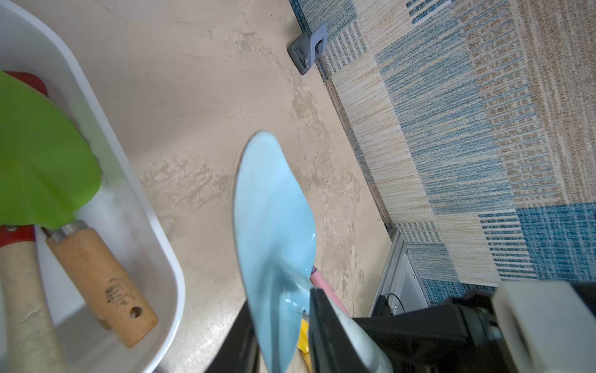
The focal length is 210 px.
physical length of the wooden handle: 8.9 centimeters.
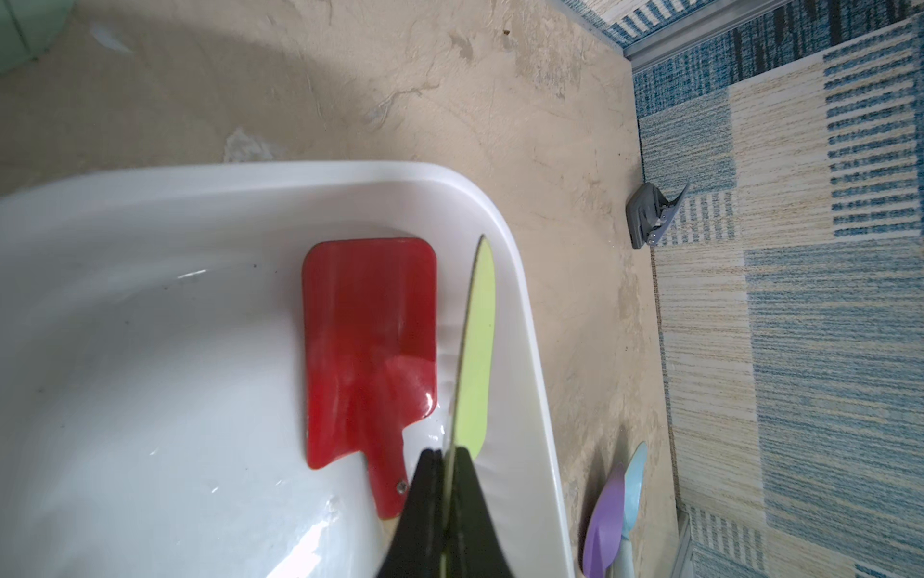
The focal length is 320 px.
physical length of the red shovel: 10.7 centimeters.
